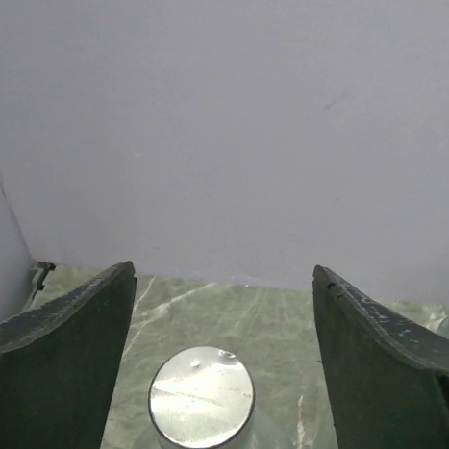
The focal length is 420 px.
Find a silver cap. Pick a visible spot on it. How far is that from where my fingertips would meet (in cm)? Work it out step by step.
Where the fingertips would meet: at (223, 274), depth ≈ 14.9 cm
Silver cap: at (203, 393), depth ≈ 12.7 cm
Ahead = object depth - fingertip depth = 12.7 - 14.9 = -2.2 cm
Right of the fingertips ≈ -0.5 cm
Down from the fingertips ≈ 3.4 cm
Straight-line distance = √(ahead² + right² + down²) = √((-2.2)² + (-0.5)² + 3.4²) = 4.1 cm
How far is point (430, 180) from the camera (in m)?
0.356
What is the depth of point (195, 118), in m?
0.342
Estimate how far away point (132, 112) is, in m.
0.344
